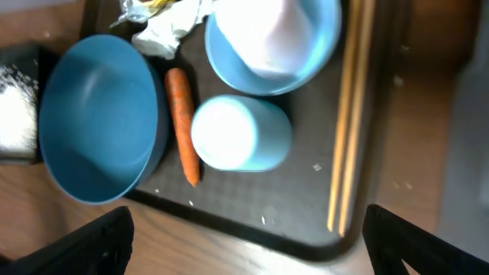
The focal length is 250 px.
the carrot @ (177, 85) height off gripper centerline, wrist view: 0.8 cm up
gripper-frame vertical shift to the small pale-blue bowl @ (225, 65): 3.4 cm up
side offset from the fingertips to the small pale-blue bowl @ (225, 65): 1.8 cm to the left
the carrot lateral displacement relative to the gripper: 7.4 cm to the left
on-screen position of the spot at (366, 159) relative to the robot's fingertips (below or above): above
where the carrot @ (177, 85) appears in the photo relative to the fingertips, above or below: above
